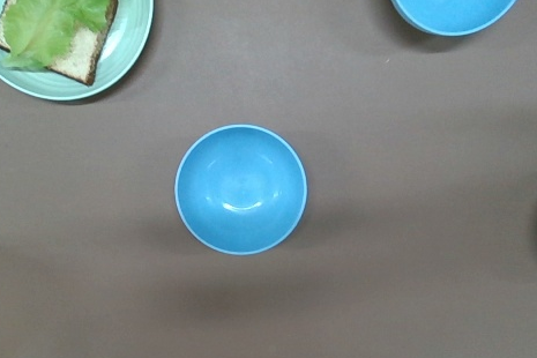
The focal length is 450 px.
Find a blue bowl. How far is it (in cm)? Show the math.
Pixel: (239, 183)
Endpoints: (174, 189), (306, 189)
Size in pixels = 306 - 174 = 132 px
Physical size: about 13.6 cm
Depth = focal length * physical size / size in pixels = 450 * 13.6 / 132 = 46.4 cm
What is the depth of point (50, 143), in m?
0.499
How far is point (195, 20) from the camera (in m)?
0.471
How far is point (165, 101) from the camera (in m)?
0.489
